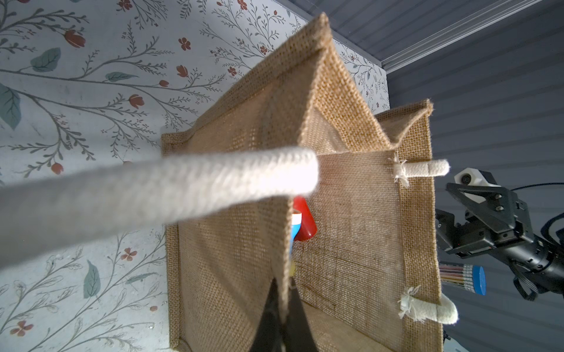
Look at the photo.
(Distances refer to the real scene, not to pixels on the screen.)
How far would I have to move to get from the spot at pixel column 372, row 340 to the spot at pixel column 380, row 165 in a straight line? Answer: About 18.3 centimetres
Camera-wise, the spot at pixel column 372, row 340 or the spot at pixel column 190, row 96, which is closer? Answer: The spot at pixel column 372, row 340
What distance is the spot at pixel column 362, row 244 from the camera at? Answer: About 23.7 centimetres
